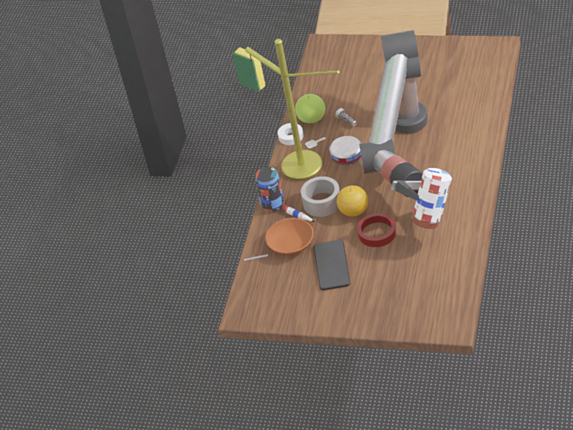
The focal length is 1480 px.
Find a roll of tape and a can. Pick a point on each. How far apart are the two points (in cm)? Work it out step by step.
Roll of tape: pixel (377, 240), depth ≈ 362.4 cm
Can: pixel (345, 150), depth ≈ 385.6 cm
Difference in the image plane ≈ 24.0 cm
Depth difference = 385.6 - 362.4 = 23.2 cm
Straight-line distance = sqrt(difference in the image plane^2 + depth difference^2) = sqrt(24.0^2 + 23.2^2) = 33.4 cm
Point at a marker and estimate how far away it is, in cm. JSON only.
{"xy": [296, 213], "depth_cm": 374.6}
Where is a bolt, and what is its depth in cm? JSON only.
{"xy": [344, 116], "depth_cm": 397.5}
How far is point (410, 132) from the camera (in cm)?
391.2
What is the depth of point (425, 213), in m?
3.542
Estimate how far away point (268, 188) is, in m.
3.717
